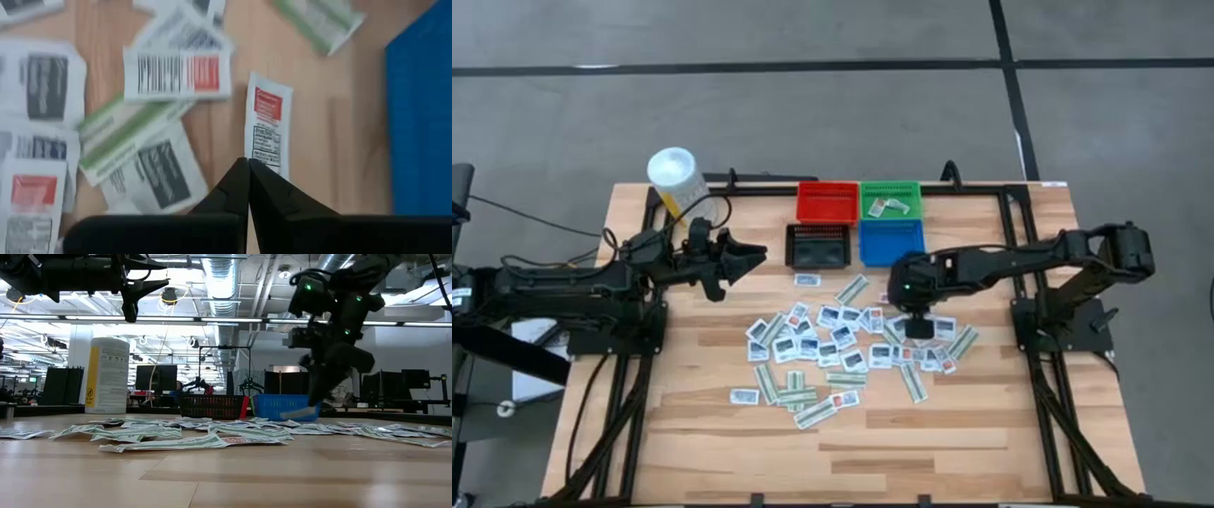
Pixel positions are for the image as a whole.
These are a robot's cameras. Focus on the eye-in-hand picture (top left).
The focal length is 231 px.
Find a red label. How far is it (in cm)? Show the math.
Pixel: (268, 104)
Edge pixels: (255, 99), (281, 110)
Span in the image = √((281 - 255)² + (110 - 99)²) = 28 px
Actual span ≈ 1.8 cm
Distance from the camera = focal length × actual span / span in the image = 231 × 1.8 / 28 = 14.8 cm
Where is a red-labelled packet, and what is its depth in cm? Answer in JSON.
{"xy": [263, 153], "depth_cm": 14.5}
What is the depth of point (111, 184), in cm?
13.3
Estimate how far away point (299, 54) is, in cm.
15.1
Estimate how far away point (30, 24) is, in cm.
13.2
